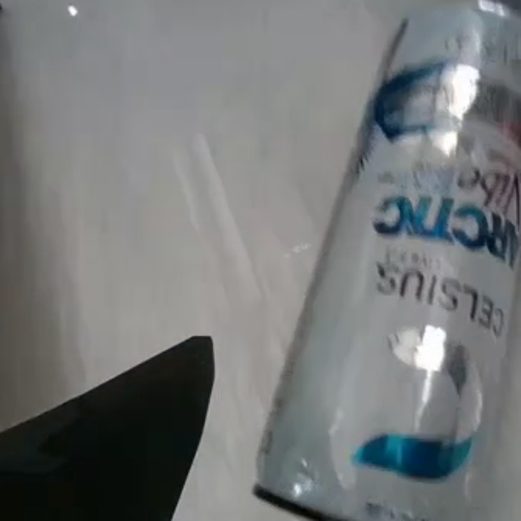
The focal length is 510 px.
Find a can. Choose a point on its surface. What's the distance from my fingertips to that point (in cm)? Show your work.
Where the fingertips would meet: at (373, 357), depth ~ 11.0 cm
Can: at (381, 414), depth ~ 11.0 cm
Ahead = object depth - fingertip depth = 11.0 - 11.0 = 0.0 cm
Right of the fingertips ~ 0.2 cm
Down from the fingertips ~ 1.3 cm
Total distance = sqrt(ahead**2 + right**2 + down**2) = sqrt(0.0**2 + 0.2**2 + 1.3**2) = 1.3 cm
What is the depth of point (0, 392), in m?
0.225
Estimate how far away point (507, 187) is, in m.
0.132
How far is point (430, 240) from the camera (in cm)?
12.4
